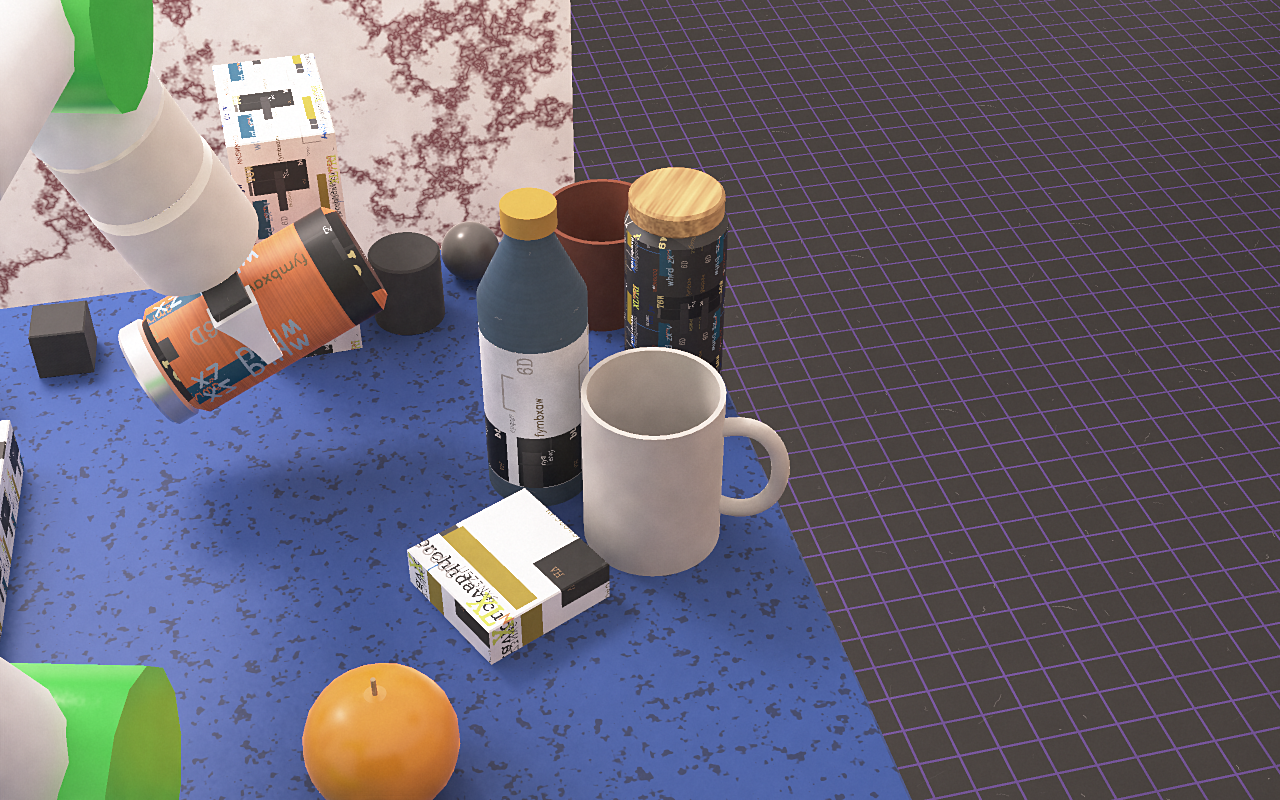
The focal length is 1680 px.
The camera's distance to the mug at (665, 478) comes out to 0.882 metres.
Out of point (614, 516) and the ball at (468, 249), closest to the camera is point (614, 516).
When point (1254, 433) and the jar at (676, 263) are compared by camera distance, the farther is point (1254, 433).
From where the picture was taken, the box at (508, 574) is about 0.893 metres away.
In terms of distance to the camera, between point (563, 266) and point (1066, 363) the larger belongs to point (1066, 363).
From the viewpoint of this photo, point (883, 477) is 1.903 metres away.
The z-distance from the camera to point (938, 238) is 2.271 metres.
Relative to the camera, point (407, 306) sits at a depth of 1.078 metres.
